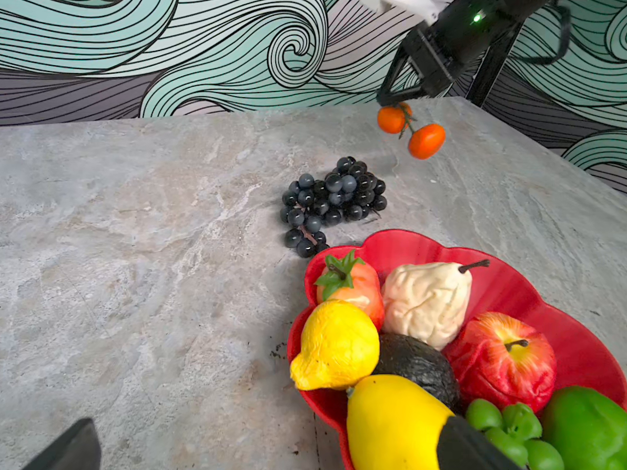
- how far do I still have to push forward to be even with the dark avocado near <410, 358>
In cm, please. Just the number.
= 12.1
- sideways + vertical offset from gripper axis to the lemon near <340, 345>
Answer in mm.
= right 45, down 76
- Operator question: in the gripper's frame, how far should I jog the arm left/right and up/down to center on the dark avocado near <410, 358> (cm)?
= right 10.0, down 10.4
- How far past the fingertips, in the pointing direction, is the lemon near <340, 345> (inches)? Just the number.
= 4.1
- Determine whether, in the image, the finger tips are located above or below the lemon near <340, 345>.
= below
